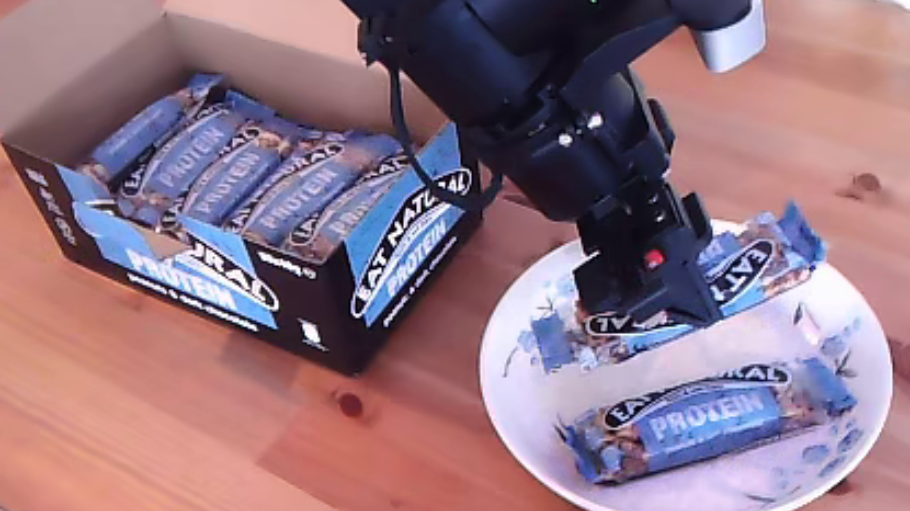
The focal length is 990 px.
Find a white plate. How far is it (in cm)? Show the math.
Location: (740, 490)
Opposite edges: (481, 373), (887, 412)
Span in pixels = √((887 - 481)² + (412 - 373)²) = 408 px
True span ≈ 18.8 cm
Distance from the camera = focal length × true span / span in pixels = 990 × 18.8 / 408 = 45.6 cm
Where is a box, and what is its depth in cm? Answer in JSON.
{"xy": [77, 60], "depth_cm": 59.5}
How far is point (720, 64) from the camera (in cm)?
36.5
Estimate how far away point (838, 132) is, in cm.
63.0
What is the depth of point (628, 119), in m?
0.38
